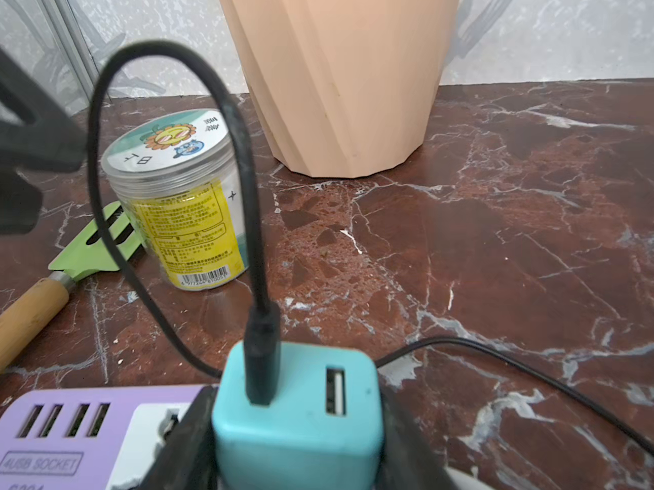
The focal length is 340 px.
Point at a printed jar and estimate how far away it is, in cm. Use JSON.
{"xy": [170, 162], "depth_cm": 18.2}
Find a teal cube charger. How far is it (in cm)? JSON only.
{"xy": [299, 449], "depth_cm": 7.4}
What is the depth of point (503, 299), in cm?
18.9
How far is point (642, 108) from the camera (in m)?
0.319
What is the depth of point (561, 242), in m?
0.213
